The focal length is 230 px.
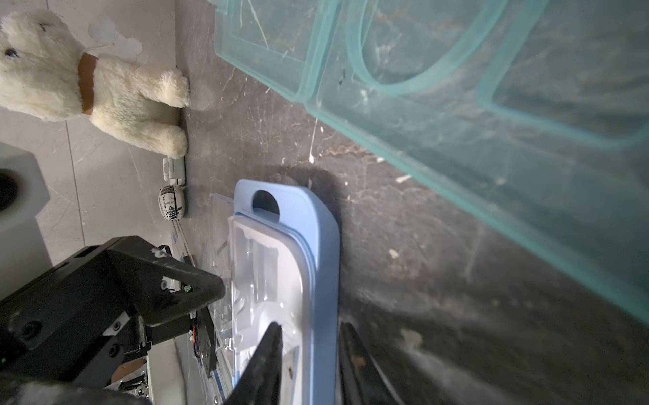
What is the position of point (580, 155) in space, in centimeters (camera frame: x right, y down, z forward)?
(5.6, -0.9, 4.7)

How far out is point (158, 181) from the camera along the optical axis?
541 mm

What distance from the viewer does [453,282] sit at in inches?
2.69

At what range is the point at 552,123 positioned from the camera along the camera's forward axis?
0.05 metres

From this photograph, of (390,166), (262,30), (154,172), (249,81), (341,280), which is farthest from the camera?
(154,172)

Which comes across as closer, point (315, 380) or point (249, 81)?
point (315, 380)

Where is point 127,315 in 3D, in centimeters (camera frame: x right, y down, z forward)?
(-14.2, 8.1, 17.4)

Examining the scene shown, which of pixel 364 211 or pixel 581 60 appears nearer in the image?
pixel 581 60

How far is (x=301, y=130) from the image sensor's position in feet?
0.41

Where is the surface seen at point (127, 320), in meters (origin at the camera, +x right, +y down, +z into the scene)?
(-0.142, 0.084, 0.175)

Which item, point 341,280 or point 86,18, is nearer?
point 341,280

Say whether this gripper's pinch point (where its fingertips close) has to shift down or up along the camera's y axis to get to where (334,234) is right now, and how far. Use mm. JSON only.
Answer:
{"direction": "up", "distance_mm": 38}

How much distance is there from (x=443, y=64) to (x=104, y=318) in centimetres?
22.1

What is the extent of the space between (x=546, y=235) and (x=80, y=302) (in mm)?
213

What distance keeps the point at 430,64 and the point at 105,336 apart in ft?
0.74

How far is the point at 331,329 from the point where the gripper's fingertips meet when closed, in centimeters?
1.2

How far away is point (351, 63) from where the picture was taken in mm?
93

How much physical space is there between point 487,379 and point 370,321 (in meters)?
0.04

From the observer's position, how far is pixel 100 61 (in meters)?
0.30

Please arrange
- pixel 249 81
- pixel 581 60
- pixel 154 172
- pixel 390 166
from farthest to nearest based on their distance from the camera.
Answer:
1. pixel 154 172
2. pixel 249 81
3. pixel 390 166
4. pixel 581 60

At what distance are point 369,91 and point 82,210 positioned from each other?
2.126 ft

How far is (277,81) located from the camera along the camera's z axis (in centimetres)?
14.1

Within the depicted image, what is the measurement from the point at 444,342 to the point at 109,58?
44.7 centimetres

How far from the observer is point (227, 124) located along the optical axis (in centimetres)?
21.6

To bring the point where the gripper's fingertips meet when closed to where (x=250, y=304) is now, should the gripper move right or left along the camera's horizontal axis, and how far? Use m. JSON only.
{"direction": "left", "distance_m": 0.042}

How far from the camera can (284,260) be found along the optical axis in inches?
4.27

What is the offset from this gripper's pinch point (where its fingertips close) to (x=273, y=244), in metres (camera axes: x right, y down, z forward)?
(-0.020, -0.031, 0.016)
